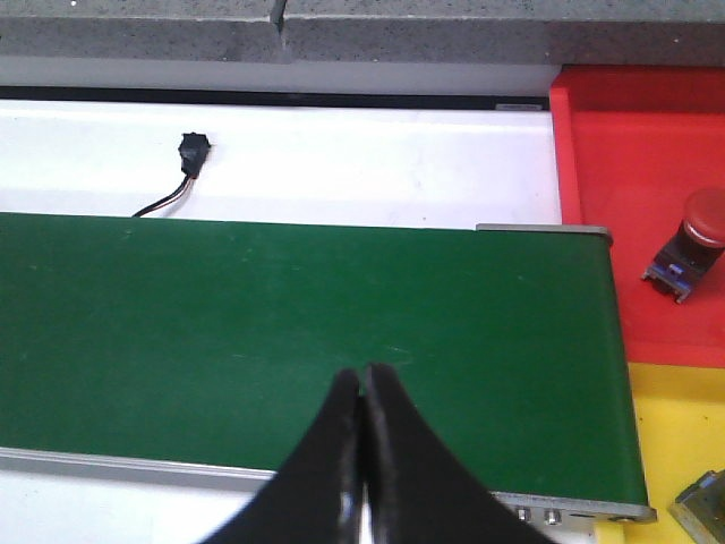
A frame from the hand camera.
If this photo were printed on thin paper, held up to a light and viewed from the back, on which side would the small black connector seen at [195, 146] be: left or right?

right

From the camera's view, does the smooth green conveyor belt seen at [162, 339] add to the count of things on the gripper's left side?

yes

